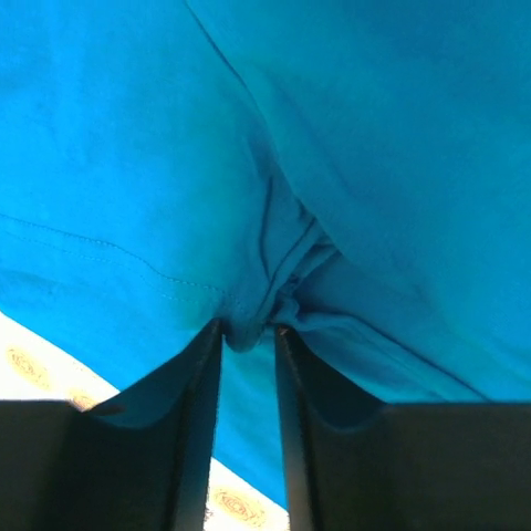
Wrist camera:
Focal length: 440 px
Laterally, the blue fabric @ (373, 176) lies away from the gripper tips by 1.3 in right.
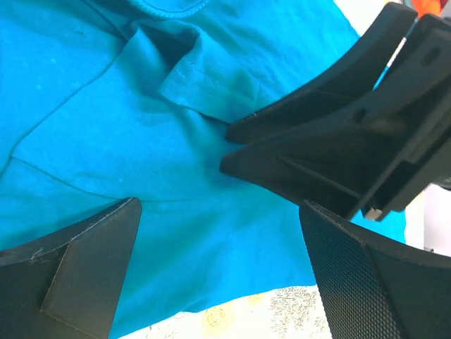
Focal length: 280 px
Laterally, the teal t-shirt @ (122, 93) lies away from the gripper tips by 1.9 in left.
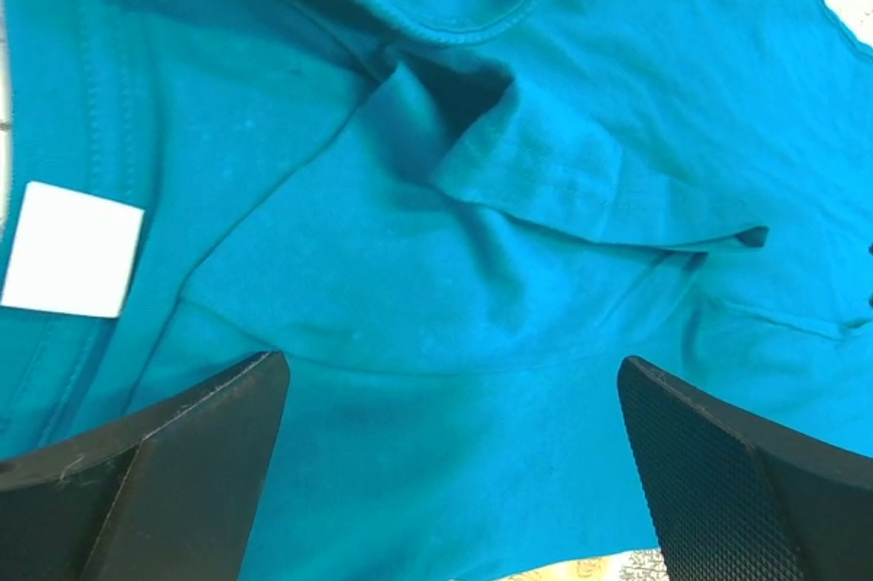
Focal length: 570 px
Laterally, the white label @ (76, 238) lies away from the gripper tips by 3.2 in left.
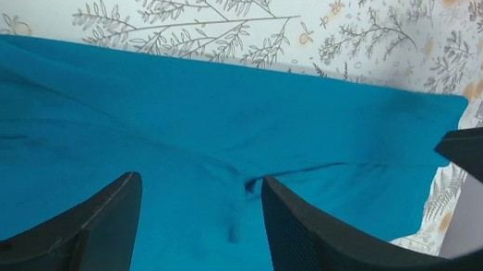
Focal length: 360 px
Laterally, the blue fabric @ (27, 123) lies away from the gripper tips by 3.5 in left.
